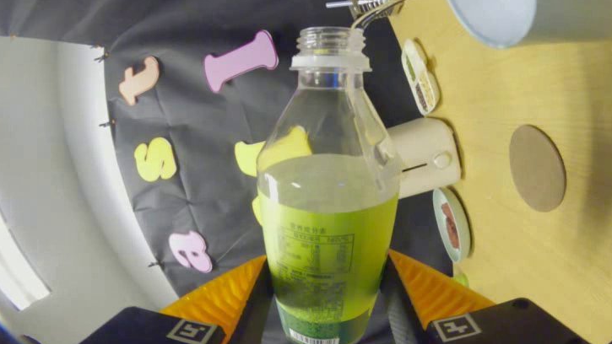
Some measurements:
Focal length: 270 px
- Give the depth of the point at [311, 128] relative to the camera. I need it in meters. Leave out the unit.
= 0.091
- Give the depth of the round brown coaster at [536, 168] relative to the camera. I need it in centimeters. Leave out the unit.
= 21.6
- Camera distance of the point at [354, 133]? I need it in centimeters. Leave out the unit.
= 9.0
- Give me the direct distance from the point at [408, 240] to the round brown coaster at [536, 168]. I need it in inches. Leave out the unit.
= 25.9
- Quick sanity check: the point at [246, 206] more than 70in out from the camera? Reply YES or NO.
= NO
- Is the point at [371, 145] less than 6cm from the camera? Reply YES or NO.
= NO
